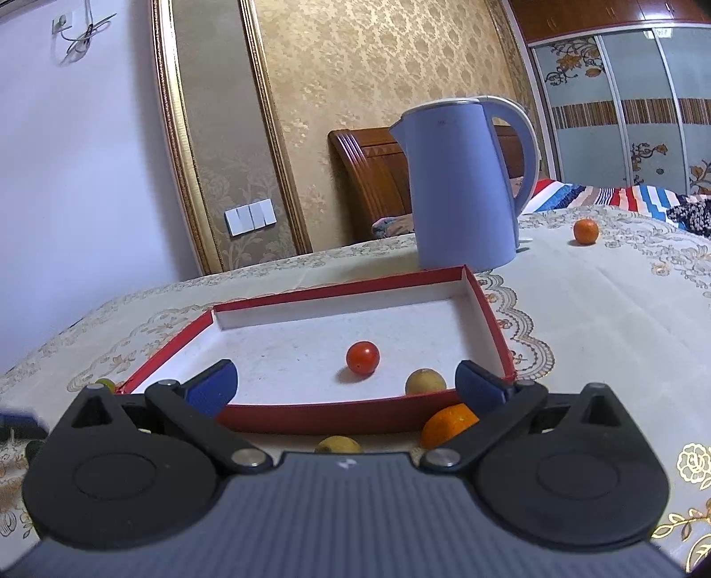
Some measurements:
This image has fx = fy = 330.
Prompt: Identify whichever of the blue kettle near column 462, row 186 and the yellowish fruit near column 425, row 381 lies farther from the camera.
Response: blue kettle

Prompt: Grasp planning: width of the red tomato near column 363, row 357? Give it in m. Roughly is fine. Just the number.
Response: 0.03

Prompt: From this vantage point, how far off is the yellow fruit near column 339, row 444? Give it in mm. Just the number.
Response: 162

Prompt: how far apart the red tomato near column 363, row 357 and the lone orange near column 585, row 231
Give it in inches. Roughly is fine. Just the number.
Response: 16

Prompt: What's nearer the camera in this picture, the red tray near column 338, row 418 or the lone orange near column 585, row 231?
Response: red tray

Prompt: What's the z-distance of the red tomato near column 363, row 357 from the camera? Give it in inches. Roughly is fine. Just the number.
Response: 10

